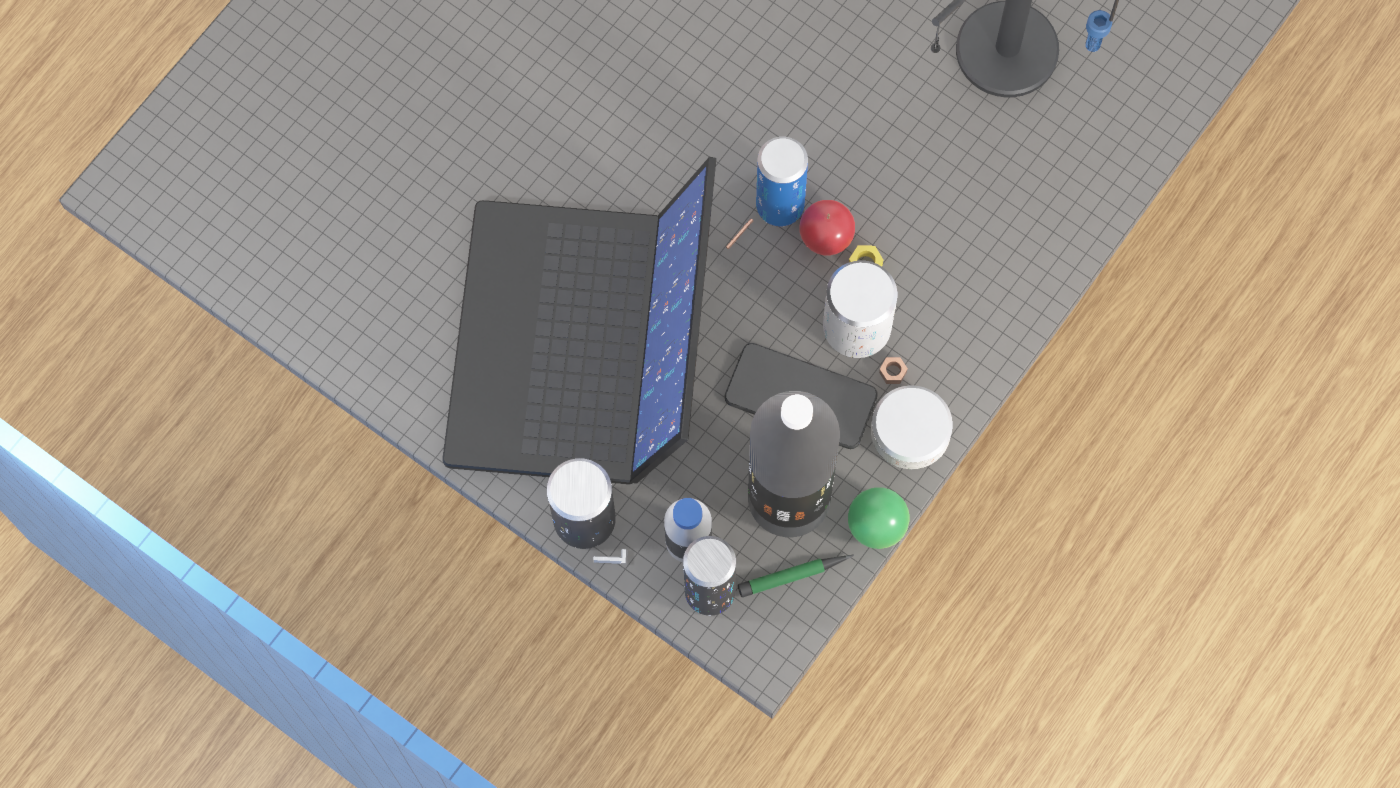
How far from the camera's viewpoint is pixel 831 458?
267.8 centimetres

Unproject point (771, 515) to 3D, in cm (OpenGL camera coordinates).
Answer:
(7.4, -12.5, -283.0)

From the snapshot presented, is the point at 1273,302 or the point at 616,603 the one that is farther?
the point at 1273,302

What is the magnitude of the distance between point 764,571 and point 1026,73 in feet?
2.086

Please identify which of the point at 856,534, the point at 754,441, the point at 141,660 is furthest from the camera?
the point at 141,660

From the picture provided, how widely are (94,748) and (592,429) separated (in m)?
0.965

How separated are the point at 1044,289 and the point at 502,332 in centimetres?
58.9

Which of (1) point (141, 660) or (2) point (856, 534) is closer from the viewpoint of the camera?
(2) point (856, 534)

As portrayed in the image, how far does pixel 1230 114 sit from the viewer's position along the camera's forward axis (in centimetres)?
374.9

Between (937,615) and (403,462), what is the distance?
0.726 meters

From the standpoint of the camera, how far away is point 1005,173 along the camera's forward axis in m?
3.019

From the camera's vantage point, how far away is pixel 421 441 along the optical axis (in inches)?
115.36

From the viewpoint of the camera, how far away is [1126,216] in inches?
118.23

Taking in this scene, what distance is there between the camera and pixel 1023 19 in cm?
295.8

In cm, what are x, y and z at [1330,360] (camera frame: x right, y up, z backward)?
(83.7, 4.4, -364.1)

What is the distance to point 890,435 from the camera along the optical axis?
289.2 centimetres

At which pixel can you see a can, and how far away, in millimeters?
(911, 427), 2895 millimeters

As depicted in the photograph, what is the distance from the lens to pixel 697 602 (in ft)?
9.262
